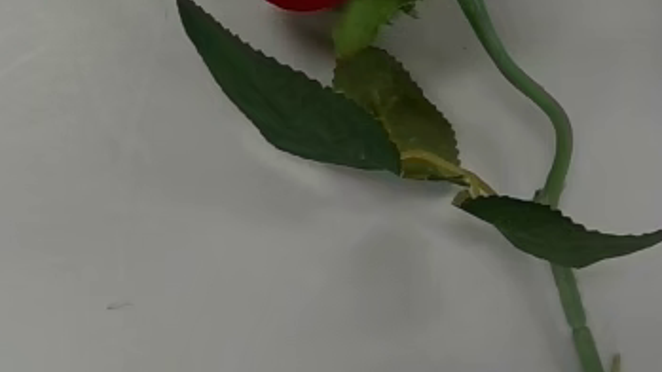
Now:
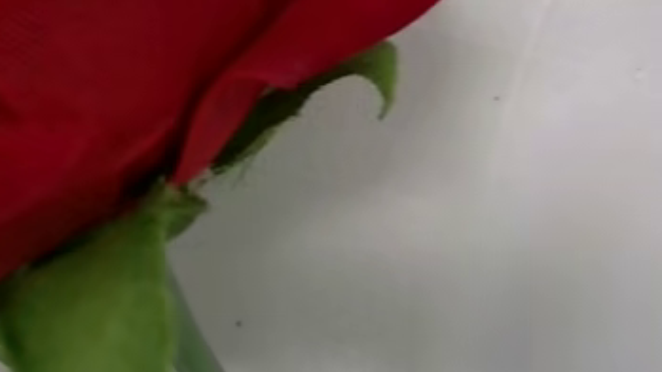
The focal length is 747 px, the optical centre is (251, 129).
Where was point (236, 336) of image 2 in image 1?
[469, 56]
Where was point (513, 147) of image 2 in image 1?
out of view
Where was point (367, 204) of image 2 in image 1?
out of view
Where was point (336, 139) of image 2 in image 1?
out of view
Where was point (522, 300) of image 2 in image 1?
[602, 23]
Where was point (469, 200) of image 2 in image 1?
out of view
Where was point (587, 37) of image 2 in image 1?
out of view
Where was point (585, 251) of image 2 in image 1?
out of view
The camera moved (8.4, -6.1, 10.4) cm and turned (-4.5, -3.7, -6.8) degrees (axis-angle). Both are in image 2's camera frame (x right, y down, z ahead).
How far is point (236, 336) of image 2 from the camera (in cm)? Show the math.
Match in image 1: (469, 56)
Lens distortion: small
Without the rotation = (469, 56) rotated by (4.5, 3.7, 6.8) degrees = (536, 24)
Parallax in y = 24 - 336 = -312 px
Pixels from centre = 24 - 129 = -105 px
Depth = (focal length × move down - pixels from centre × move ahead) / parallax = (747 × (-6.1) - (-105) × 10.4) / (-312) = (-4556.7 - (-1092)) / (-312) = -3464.7 / (-312) = 11.1 cm
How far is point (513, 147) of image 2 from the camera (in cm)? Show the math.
Match in image 1: out of view, so can't triangulate
Depth ≈ 10.8 cm
